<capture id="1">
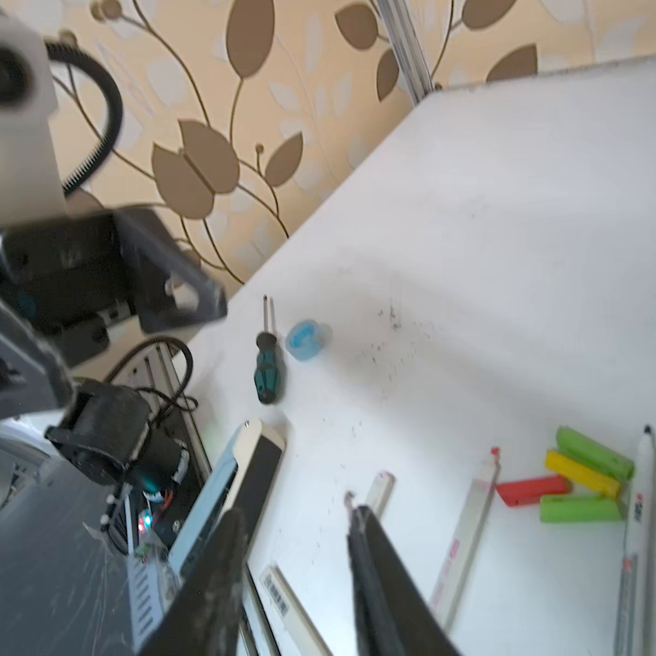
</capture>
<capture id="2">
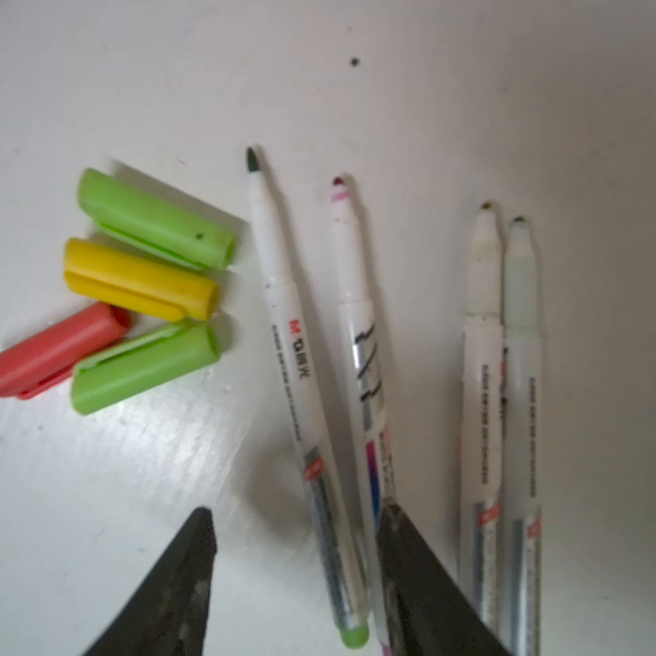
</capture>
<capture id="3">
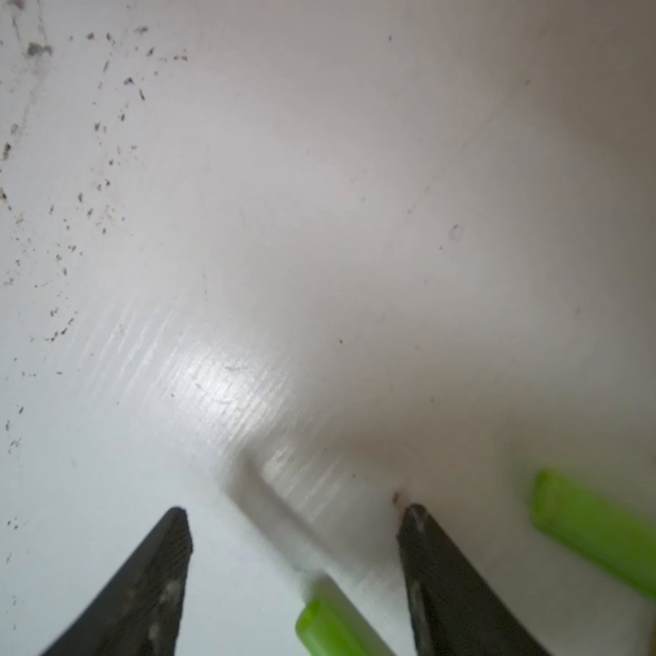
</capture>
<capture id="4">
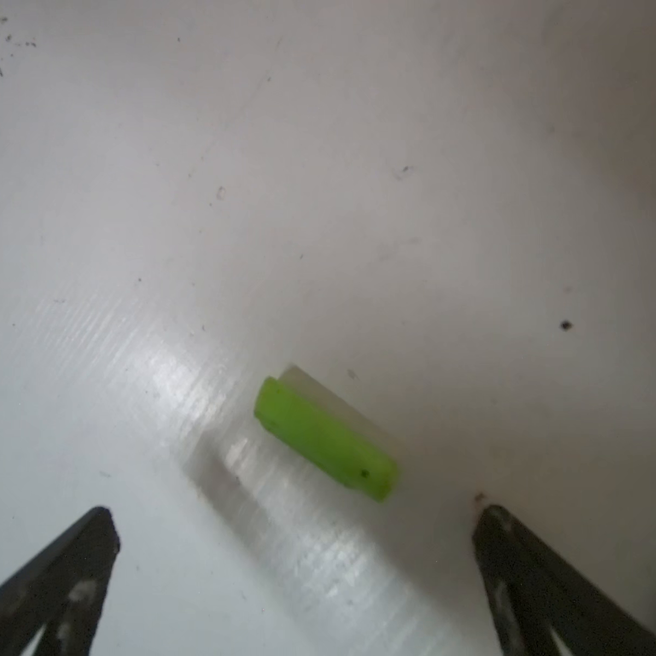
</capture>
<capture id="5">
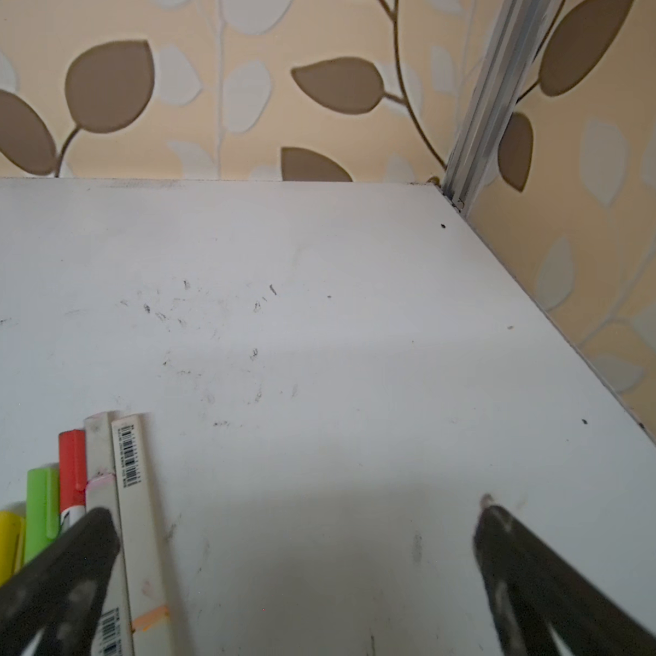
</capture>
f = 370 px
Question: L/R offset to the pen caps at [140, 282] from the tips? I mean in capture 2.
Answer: left 40 millimeters

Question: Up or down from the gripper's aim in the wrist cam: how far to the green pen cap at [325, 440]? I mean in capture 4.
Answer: up 15 millimeters

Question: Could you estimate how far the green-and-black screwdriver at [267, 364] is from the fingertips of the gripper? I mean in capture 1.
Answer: 364 millimeters

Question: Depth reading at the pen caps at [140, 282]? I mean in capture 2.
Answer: 97 millimeters

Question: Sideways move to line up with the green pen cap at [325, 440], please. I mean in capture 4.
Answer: right 9 millimeters

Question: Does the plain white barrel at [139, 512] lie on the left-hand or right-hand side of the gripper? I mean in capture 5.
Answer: left

